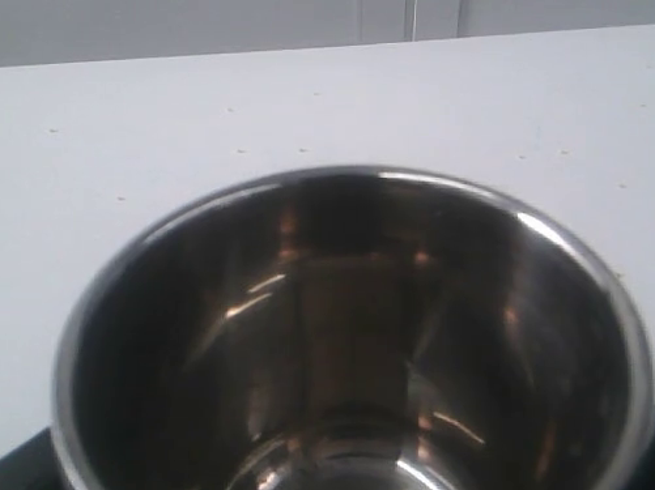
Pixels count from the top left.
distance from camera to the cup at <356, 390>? about 5.1 inches
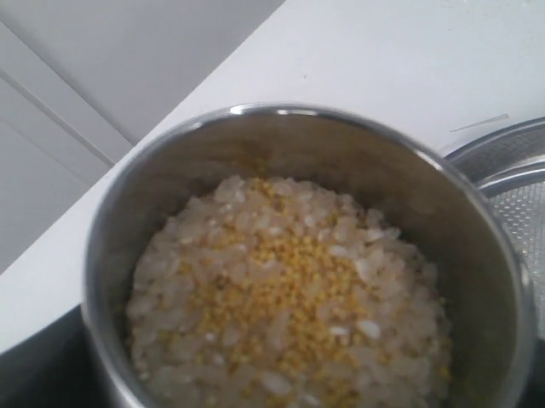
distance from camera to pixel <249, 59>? about 16.7 inches
